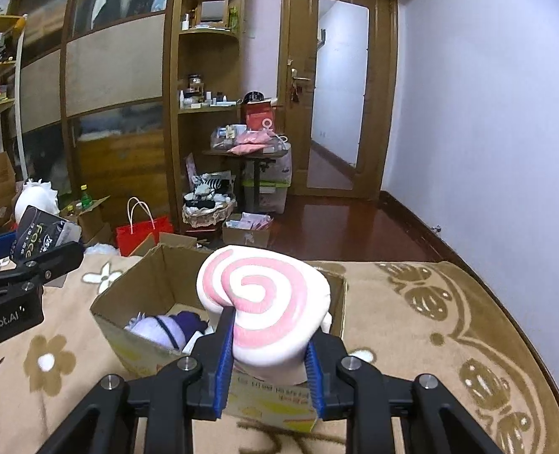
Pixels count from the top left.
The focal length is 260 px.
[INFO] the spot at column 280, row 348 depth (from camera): 9cm.
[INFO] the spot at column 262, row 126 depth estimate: 161cm.
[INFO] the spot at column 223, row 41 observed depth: 115cm.
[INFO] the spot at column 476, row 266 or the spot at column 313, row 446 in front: The spot at column 313, row 446.
